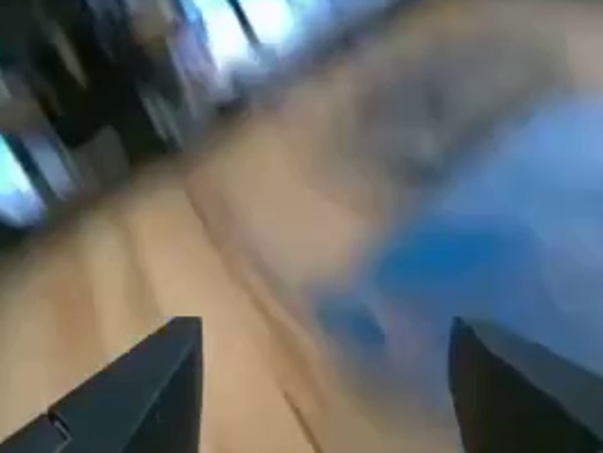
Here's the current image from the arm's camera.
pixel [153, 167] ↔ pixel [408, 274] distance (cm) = 43.5
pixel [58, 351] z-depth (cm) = 53.3
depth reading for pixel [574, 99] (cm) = 46.6
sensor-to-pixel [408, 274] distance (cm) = 39.6
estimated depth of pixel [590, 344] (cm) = 29.8
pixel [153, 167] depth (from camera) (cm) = 76.6
